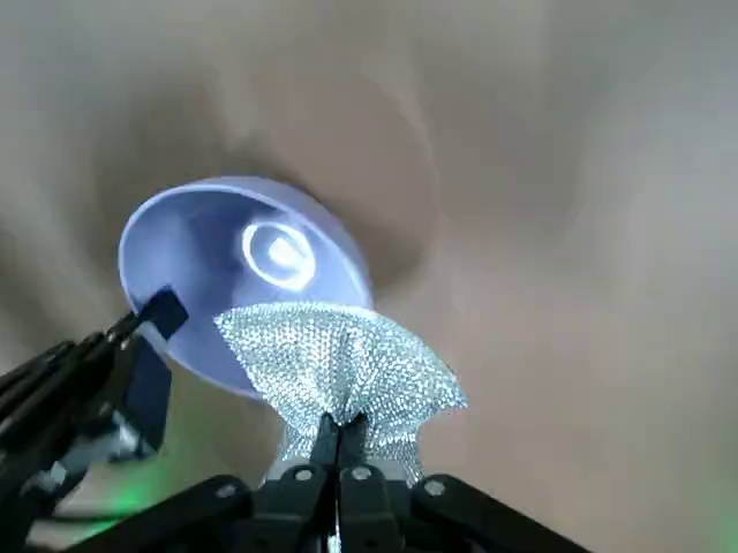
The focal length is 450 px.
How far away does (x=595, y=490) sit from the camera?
367 mm

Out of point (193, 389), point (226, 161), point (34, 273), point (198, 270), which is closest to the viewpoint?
point (226, 161)

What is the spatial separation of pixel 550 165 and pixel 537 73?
0.045 metres

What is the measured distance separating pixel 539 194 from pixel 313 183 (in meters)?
0.121

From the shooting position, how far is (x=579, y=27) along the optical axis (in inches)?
7.30

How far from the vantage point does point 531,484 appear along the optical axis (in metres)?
0.378

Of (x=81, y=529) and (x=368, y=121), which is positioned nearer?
(x=368, y=121)

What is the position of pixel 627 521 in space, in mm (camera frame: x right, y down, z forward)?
(224, 211, 385)

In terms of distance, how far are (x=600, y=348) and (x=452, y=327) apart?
93 mm

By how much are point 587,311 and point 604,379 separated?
0.200 ft

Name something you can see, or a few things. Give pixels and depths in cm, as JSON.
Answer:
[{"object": "small round pale lavender bowl", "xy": [219, 247], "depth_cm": 27.5}, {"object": "shiny silvery-grey cloth wad", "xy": [345, 364], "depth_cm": 14.5}]

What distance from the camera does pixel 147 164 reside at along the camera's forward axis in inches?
10.33

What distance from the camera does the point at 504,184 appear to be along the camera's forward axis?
231 millimetres

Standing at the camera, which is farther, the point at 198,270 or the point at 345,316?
the point at 198,270

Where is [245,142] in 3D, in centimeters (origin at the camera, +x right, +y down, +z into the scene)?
(-6.9, -7.5, 24.3)

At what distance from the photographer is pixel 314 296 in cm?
28.9

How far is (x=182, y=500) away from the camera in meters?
0.098

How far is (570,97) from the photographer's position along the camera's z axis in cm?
20.1
